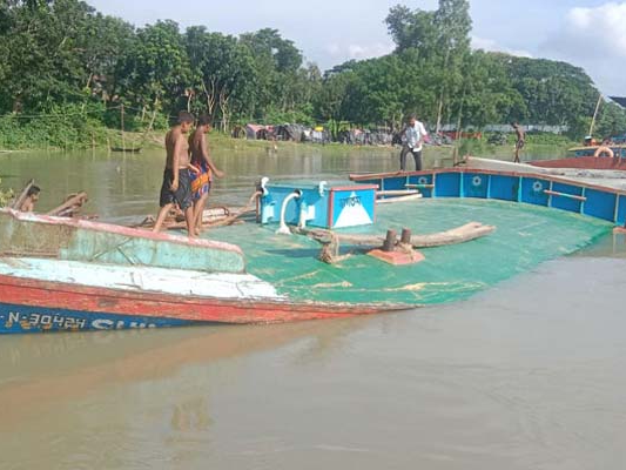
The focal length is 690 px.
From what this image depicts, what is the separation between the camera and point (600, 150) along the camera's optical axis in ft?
77.0

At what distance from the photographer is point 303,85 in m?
64.8

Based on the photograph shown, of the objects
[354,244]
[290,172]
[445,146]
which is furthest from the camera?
[445,146]

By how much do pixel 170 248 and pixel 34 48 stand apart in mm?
33093

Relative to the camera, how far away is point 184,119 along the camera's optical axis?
714 cm

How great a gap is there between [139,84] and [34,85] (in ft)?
28.0

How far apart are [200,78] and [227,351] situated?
40.5 meters

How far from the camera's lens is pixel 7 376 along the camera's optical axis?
533 cm

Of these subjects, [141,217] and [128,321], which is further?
[141,217]

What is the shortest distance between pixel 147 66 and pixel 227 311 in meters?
38.7

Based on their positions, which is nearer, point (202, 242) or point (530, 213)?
point (202, 242)

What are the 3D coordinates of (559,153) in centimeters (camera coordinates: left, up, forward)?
(-2093, 693, 5979)

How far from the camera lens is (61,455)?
4257 mm

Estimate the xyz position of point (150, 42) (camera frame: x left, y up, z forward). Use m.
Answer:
(9.89, 11.72, 42.03)

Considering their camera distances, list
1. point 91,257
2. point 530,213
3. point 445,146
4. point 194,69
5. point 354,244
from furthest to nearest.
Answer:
1. point 445,146
2. point 194,69
3. point 530,213
4. point 354,244
5. point 91,257

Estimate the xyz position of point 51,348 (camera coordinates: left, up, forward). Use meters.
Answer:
(2.25, -0.97, 5.88)

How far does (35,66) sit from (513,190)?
29.5m

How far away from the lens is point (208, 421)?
4851 mm

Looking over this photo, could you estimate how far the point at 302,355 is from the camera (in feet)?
20.4

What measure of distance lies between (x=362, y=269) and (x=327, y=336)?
153cm

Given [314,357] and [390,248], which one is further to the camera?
[390,248]

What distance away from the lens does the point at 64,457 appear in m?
4.23

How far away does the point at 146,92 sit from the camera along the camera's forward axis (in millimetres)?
43480
